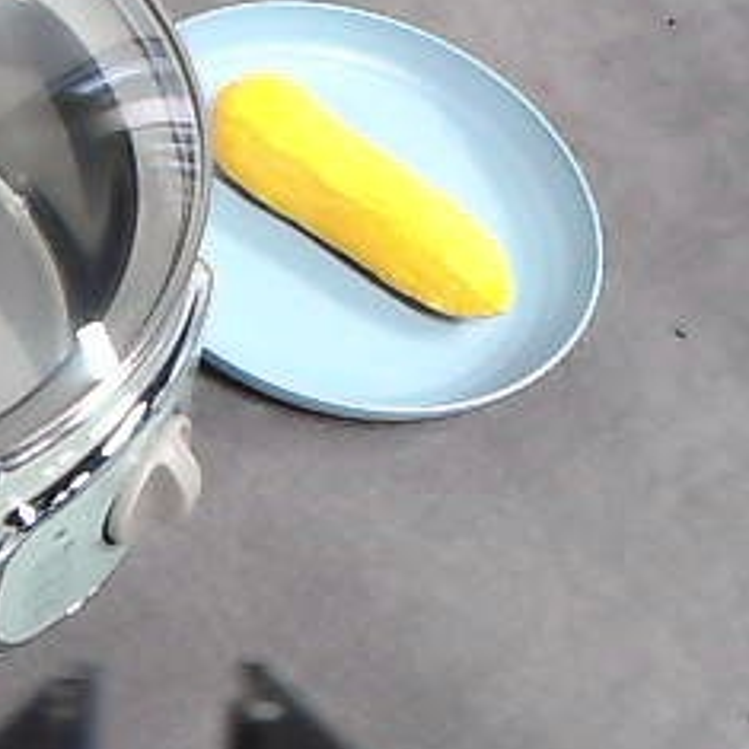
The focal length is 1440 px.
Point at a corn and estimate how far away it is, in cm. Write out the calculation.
Position in the image: (291, 154)
Edge pixels: (219, 96), (503, 311)
Size in the image = sqrt((503 - 219)**2 + (311 - 96)**2) = 356 px
Actual size ~ 13.4 cm
Depth = focal length * actual size / size in the image = 1440 * 13.4 / 356 = 54.2 cm
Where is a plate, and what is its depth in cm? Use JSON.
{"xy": [307, 329], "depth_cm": 52.9}
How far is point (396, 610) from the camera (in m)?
0.480
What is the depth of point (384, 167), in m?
0.541
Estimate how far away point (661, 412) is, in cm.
54.4
